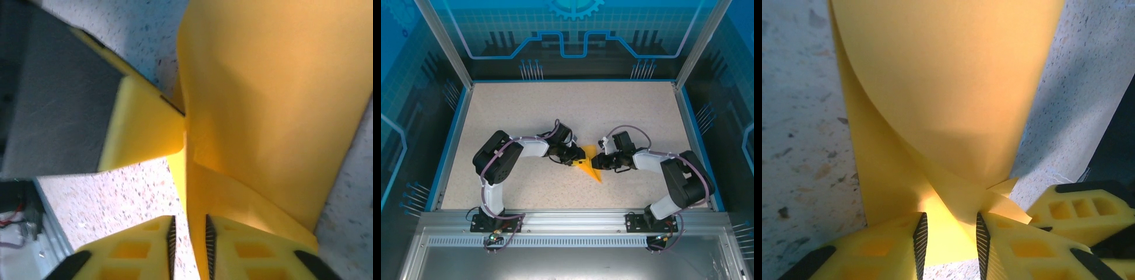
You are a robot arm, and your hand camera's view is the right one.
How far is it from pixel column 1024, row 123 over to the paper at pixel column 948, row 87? Roughly 0.074 metres.
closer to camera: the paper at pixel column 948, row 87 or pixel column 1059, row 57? The paper at pixel column 948, row 87.
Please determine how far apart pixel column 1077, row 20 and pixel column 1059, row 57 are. Roughly 0.022 metres.
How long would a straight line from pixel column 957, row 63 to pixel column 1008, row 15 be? Roughly 0.028 metres.
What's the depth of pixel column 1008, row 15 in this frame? Roughly 0.080 metres.
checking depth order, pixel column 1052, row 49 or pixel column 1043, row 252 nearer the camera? Pixel column 1043, row 252.
